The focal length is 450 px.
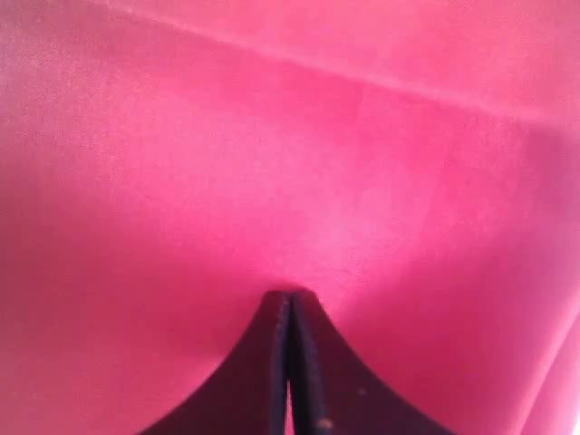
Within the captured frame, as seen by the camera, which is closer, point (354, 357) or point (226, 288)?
point (354, 357)

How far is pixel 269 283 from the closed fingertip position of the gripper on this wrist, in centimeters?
1.2

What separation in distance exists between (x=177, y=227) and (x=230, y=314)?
0.027 meters

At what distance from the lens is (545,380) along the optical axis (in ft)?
0.374

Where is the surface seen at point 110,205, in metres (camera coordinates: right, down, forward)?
(-0.045, 0.001, 0.114)

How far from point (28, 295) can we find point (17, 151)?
0.038m

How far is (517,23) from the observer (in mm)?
102

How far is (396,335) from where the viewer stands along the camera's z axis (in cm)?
11.5

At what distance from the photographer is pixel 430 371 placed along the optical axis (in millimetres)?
116

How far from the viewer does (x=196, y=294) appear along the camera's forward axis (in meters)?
0.117

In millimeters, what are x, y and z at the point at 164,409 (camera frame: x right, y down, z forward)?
(-34, 57, 122)

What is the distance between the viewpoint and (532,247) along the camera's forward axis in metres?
0.110

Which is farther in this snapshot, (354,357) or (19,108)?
(19,108)

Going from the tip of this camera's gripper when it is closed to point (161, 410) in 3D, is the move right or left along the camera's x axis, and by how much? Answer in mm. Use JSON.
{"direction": "left", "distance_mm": 34}

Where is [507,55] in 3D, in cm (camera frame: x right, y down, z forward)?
(5.0, -3.3, 10.4)

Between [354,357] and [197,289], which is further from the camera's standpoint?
[197,289]

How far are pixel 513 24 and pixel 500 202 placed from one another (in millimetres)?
41

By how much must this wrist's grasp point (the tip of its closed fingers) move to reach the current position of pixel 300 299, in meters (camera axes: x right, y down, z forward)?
(0.003, -0.008, -0.012)

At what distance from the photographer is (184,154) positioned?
4.38 inches

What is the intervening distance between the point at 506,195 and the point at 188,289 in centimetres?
8.2

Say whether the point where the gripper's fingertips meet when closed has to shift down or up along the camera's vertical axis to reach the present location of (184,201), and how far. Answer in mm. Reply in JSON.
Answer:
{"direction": "up", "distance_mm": 31}

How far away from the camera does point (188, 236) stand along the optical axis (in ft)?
0.376

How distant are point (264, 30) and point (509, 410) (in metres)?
0.113

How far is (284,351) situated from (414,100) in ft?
0.211

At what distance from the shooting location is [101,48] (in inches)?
4.25
